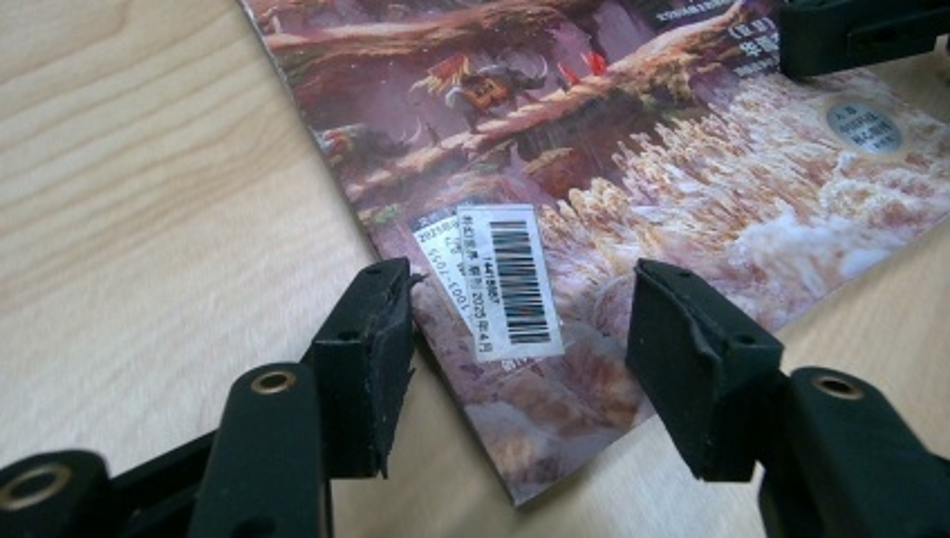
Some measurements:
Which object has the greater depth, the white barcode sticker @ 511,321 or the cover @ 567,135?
That would be the cover.

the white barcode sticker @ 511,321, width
17 mm or so.

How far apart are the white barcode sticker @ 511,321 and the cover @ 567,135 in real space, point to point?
It's about 63 mm.

